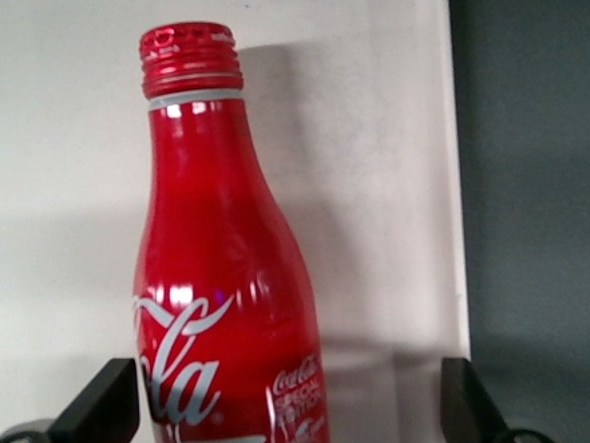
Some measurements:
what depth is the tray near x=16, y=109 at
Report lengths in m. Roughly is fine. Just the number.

0.20

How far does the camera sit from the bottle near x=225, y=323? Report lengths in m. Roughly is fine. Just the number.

0.13

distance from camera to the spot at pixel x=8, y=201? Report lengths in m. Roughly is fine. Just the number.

0.20

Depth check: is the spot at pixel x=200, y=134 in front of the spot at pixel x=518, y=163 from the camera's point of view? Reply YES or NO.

YES.

